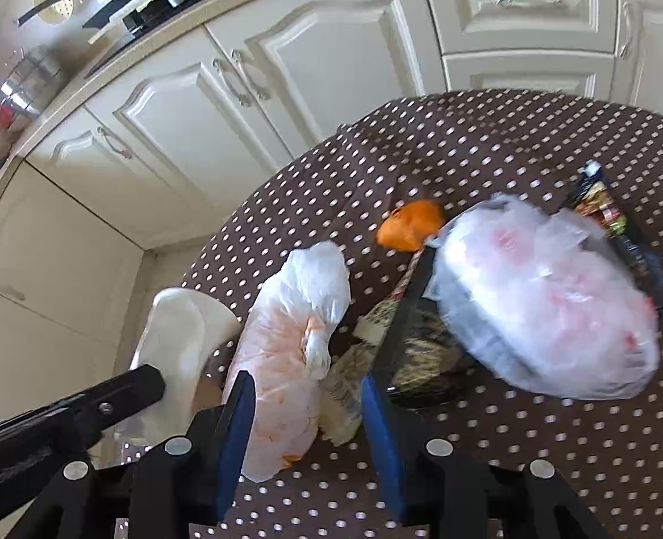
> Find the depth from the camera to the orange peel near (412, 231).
Approximately 194 mm.
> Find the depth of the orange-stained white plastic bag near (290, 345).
Approximately 162 mm.
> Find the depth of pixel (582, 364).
Approximately 106 mm.
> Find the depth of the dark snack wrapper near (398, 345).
Approximately 164 mm.
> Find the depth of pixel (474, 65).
Approximately 581 mm.
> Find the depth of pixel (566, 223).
Approximately 136 mm.
